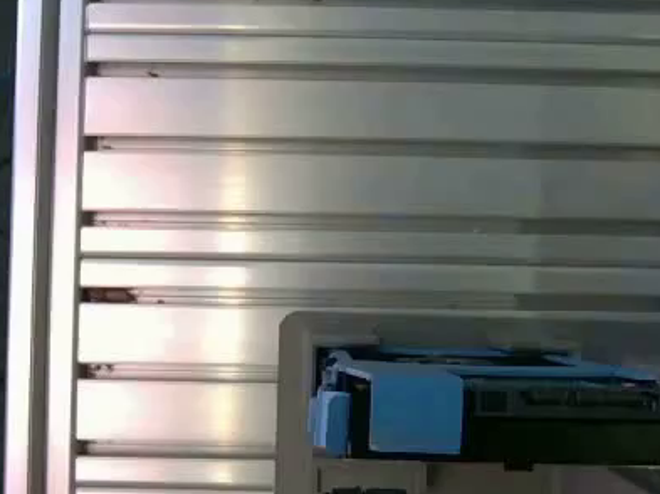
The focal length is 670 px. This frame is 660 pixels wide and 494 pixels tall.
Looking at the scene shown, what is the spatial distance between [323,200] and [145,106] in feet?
0.352

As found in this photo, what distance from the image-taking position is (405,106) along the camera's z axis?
1.170 feet

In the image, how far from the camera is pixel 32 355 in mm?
343

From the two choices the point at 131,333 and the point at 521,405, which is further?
the point at 131,333

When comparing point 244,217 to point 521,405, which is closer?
point 521,405

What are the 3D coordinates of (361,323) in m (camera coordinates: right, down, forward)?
(0.016, 0.039, 0.340)

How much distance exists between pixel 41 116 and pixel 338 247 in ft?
0.563

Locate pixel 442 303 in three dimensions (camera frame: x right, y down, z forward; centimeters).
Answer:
(5.9, 3.0, 35.0)

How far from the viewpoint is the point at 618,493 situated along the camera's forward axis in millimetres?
265

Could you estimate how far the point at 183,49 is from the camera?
1.173 feet

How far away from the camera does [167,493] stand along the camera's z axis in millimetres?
342

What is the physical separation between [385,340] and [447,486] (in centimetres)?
8.0

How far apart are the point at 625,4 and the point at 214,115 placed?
22.9 cm

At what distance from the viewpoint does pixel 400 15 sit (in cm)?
36.0

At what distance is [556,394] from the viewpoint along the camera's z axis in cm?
19.4

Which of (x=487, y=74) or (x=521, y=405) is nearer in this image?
(x=521, y=405)

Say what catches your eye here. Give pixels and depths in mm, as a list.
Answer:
- disk (529,410): 193 mm

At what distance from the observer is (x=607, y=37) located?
1.182 feet
